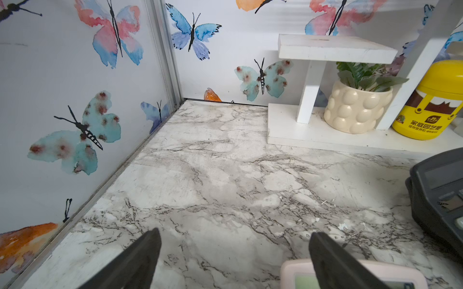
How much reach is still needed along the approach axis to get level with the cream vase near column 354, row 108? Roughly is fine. 23 cm
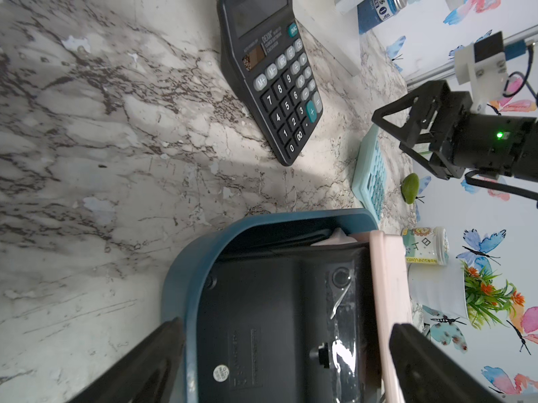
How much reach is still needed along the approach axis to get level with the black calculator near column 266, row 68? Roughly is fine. 18 cm
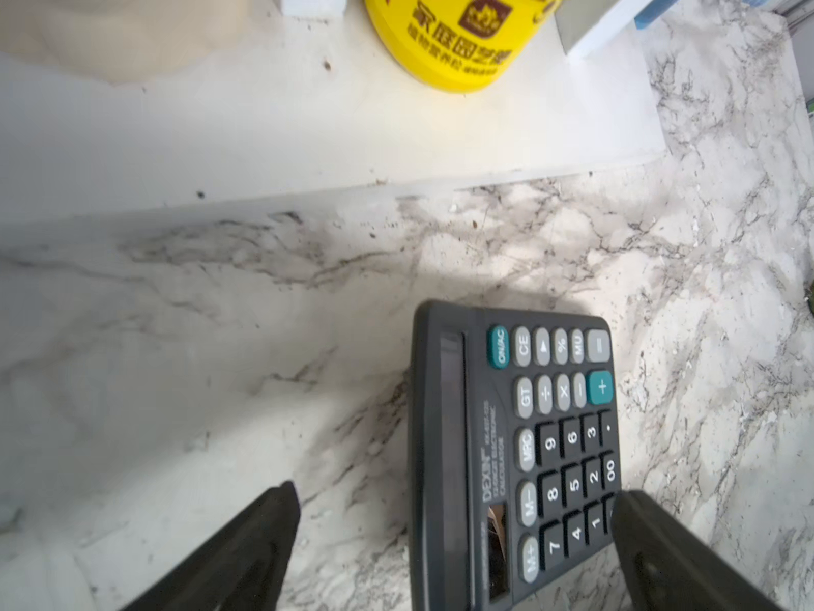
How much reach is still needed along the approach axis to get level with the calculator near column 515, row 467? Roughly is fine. 3 cm
